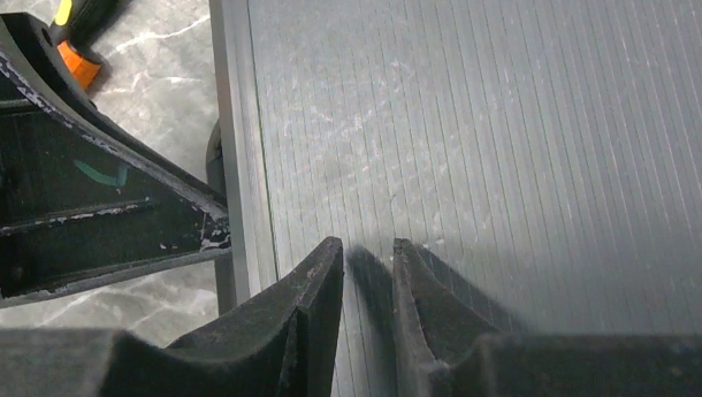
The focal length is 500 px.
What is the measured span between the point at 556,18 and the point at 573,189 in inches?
2.05

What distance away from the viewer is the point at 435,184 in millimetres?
150

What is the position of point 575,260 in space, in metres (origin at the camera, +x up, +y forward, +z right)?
(-0.017, 0.136, 0.063)

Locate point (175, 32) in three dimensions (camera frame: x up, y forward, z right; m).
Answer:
(0.102, 0.312, -0.108)

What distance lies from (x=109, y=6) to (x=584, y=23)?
0.293 meters

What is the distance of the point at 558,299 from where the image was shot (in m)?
0.136

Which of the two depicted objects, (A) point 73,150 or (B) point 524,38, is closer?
(B) point 524,38

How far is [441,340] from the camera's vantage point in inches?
2.94

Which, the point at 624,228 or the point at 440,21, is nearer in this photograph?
the point at 624,228

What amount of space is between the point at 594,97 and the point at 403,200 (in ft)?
0.208

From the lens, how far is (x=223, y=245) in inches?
7.58

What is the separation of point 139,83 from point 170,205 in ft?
0.539

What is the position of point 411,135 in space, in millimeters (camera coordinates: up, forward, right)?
(20, 154, 19)

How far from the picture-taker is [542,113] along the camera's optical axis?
5.64 inches

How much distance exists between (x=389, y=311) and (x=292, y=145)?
0.203 feet

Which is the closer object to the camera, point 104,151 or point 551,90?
point 551,90

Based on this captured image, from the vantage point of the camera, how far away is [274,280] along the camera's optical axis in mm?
163

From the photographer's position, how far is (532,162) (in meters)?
0.142

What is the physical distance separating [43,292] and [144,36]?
203 mm

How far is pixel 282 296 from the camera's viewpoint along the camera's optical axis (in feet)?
0.324

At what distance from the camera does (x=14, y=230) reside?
166 mm
